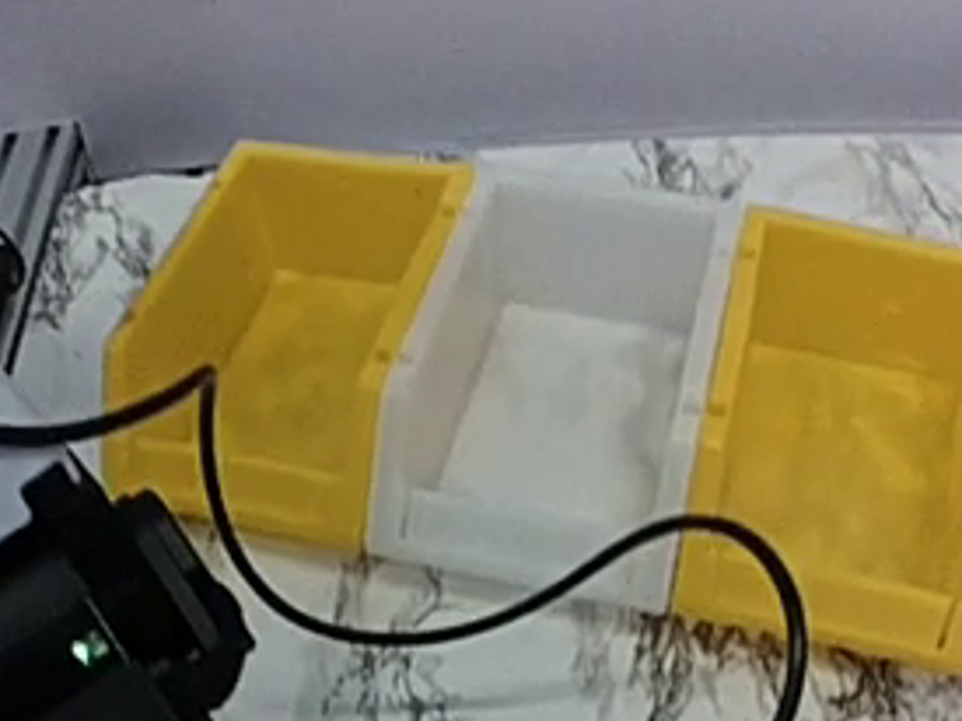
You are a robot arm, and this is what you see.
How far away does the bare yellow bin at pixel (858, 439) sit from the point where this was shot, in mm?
Around 520 mm.
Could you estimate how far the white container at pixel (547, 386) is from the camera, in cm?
55 cm or so.
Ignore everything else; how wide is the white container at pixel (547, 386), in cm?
My estimate is 12 cm.
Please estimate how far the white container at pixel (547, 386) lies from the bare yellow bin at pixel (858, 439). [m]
It comes to 0.14 m.
